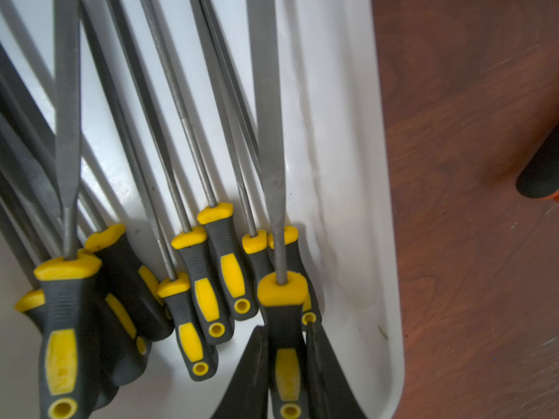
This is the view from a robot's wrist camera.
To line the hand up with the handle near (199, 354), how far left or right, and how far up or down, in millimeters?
left by 50 mm; down by 35 mm
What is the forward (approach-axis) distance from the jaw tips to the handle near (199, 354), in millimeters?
17 mm
